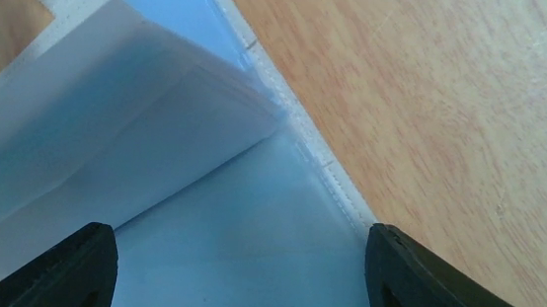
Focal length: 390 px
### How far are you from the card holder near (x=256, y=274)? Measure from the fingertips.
approx 1.0 inches

